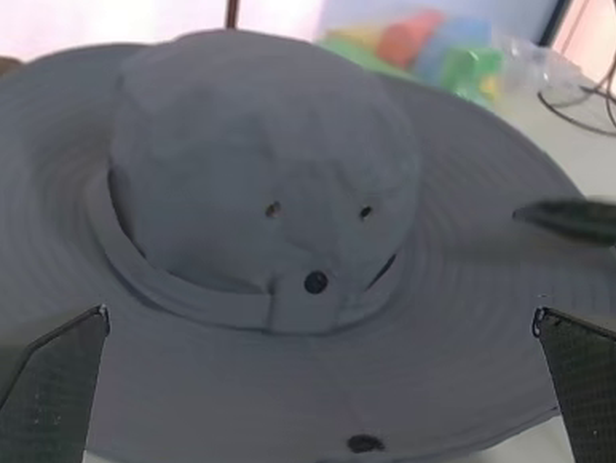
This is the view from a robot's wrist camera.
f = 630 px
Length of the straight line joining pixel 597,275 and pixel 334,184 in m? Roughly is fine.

Approximately 0.16 m.

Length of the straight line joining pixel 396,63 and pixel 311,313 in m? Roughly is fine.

Approximately 0.51 m.

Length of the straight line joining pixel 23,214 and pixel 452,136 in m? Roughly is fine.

Approximately 0.24 m.

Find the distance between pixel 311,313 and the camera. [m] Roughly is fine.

Approximately 0.26 m.

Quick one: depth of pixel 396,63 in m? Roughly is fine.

About 0.71 m.

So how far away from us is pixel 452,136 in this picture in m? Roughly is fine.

It's 0.37 m away.

